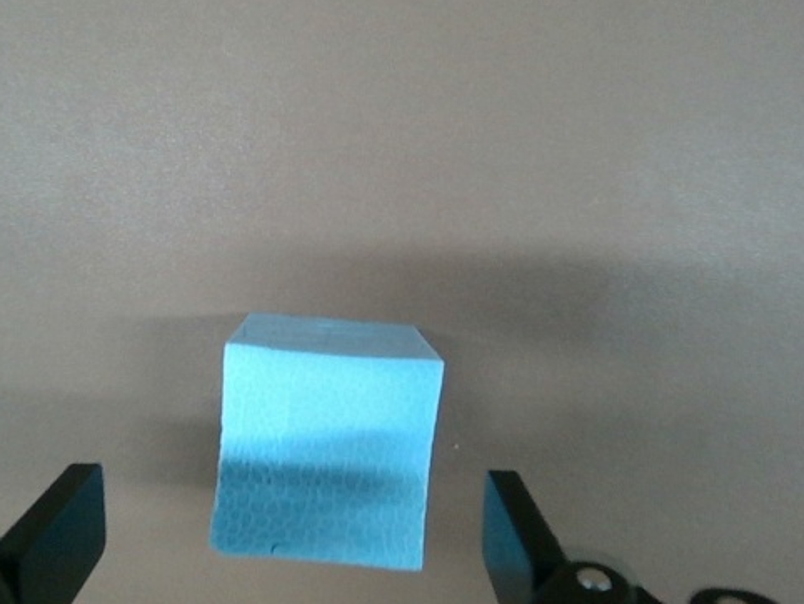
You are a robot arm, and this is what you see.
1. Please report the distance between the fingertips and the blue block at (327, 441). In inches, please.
0.8 in.
